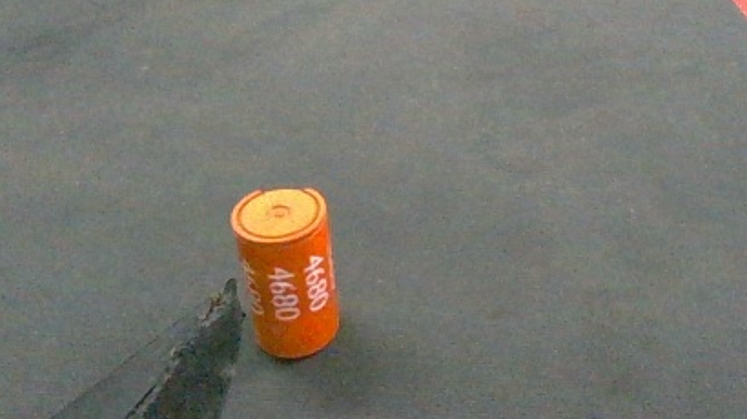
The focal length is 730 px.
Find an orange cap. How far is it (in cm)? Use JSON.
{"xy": [288, 270], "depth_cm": 34.9}
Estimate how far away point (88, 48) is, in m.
0.735
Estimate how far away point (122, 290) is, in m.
0.425
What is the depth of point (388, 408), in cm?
35.8
